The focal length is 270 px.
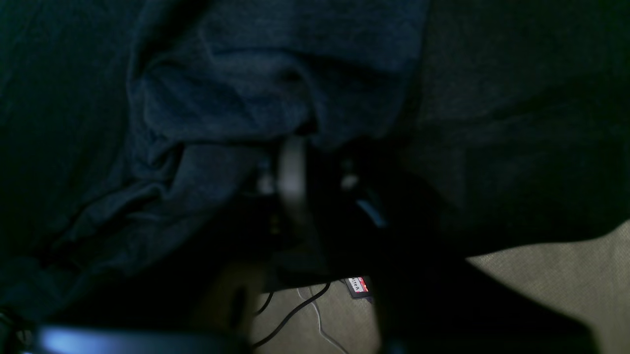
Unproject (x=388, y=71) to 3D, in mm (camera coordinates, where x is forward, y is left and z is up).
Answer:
(98, -27, 39)

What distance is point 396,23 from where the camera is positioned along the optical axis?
0.094 meters

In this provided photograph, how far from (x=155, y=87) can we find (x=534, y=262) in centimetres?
86.9

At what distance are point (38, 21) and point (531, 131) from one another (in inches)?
11.08

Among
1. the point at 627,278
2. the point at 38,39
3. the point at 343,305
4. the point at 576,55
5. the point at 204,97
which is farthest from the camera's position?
the point at 343,305

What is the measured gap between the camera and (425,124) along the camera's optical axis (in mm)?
103

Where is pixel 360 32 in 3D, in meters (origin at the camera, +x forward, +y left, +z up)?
(0.097, -0.016, 0.052)

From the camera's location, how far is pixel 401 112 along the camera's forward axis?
0.101 m

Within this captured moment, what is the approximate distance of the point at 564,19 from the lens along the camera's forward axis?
82 millimetres

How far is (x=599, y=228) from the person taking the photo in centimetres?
9.4

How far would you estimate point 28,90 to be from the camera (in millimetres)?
198

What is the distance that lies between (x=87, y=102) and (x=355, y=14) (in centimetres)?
18.1

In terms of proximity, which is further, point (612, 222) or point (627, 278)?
point (627, 278)

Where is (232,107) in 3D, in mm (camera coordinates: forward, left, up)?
(118, 36, 30)

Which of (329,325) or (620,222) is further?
(329,325)

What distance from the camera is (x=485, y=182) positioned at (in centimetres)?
10.3

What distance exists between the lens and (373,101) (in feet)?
0.327

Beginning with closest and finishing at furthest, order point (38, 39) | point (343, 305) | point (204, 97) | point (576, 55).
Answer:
point (576, 55) → point (204, 97) → point (38, 39) → point (343, 305)

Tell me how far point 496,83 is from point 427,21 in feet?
0.106

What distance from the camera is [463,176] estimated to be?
4.14 inches

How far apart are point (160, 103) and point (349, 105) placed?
0.088m

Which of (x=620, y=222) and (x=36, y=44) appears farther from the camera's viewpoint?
(x=36, y=44)

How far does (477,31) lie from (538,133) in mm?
41
